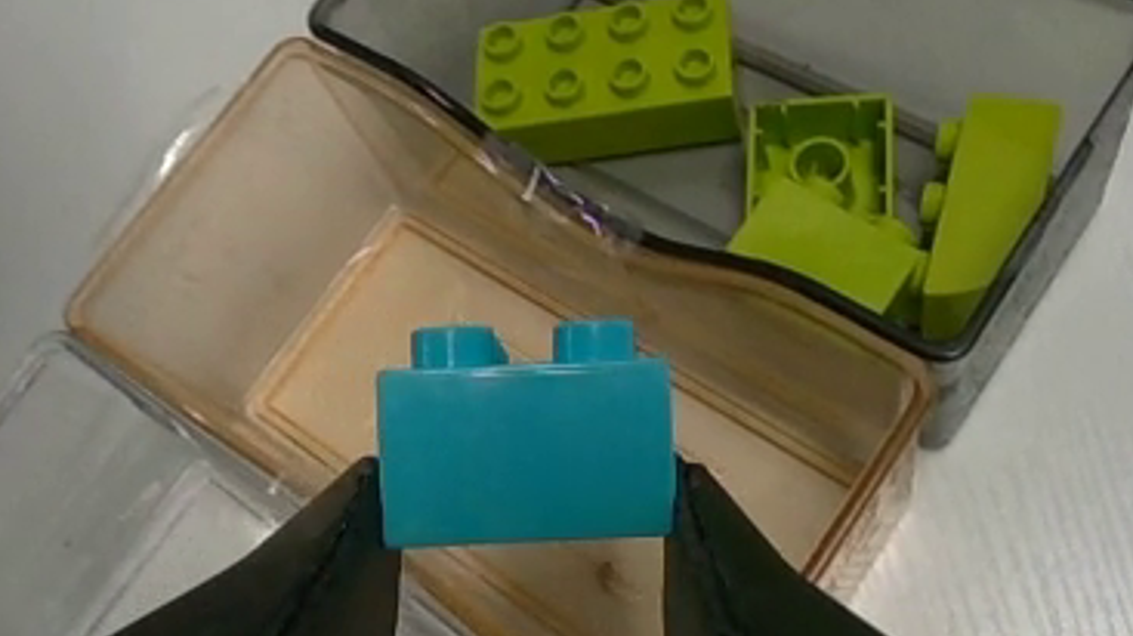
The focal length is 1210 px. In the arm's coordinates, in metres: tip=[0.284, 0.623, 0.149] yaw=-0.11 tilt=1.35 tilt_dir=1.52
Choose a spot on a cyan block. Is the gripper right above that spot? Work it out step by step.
Cyan block: at (498, 449)
Going straight down, the gripper lands at: (533, 492)
Error right in the image: about 0.002 m
Error up in the image: about -0.003 m
Image right, in the arm's axes = (cos(yaw), sin(yaw)) = (cos(-0.11), sin(-0.11)) = (0.994, -0.110)
Image up, in the arm's axes = (-sin(yaw), cos(yaw)) = (0.110, 0.994)
Move = error right * image right + error up * image up = 0.002 * (0.994, -0.110) + (-0.003) * (0.110, 0.994) = (0.002, -0.003) m
Goal = tip + move = (0.284, 0.623) + (0.002, -0.003) = (0.286, 0.620) m
Length of the move = sqrt(0.002^2 + (-0.003)^2) = 0.004 m
Lined up (within 0.02 m)? 0.004 < 0.02, so yes
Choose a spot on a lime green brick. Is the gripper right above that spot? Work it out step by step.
Lime green brick: at (622, 78)
Going straight down, the gripper lands at: (533, 492)
Error right in the image: about -0.006 m (as if seen from straight overhead; perspective puts the point's pixel right of the landing spot)
Error up in the image: about 0.136 m
Image right, in the arm's axes = (cos(yaw), sin(yaw)) = (cos(-0.11), sin(-0.11)) = (0.994, -0.110)
Image up, in the arm's axes = (-sin(yaw), cos(yaw)) = (0.110, 0.994)
Move = error right * image right + error up * image up = -0.006 * (0.994, -0.110) + 0.136 * (0.110, 0.994) = (0.009, 0.136) m
Goal = tip + move = (0.284, 0.623) + (0.009, 0.136) = (0.293, 0.759) m
Length of the move = sqrt(0.009^2 + 0.136^2) = 0.136 m
Lined up (within 0.02 m)? 0.136 >= 0.02, so no
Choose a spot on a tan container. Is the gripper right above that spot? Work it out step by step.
Tan container: at (331, 217)
Going straight down, the gripper lands at: (533, 492)
Error right in the image: about -0.081 m
Error up in the image: about 0.110 m
Image right, in the arm's axes = (cos(yaw), sin(yaw)) = (cos(-0.11), sin(-0.11)) = (0.994, -0.110)
Image up, in the arm's axes = (-sin(yaw), cos(yaw)) = (0.110, 0.994)
Move = error right * image right + error up * image up = -0.081 * (0.994, -0.110) + 0.110 * (0.110, 0.994) = (-0.068, 0.118) m
Goal = tip + move = (0.284, 0.623) + (-0.068, 0.118) = (0.216, 0.741) m
Length of the move = sqrt((-0.068)^2 + 0.118^2) = 0.136 m
Lined up (within 0.02 m)? 0.136 >= 0.02, so no
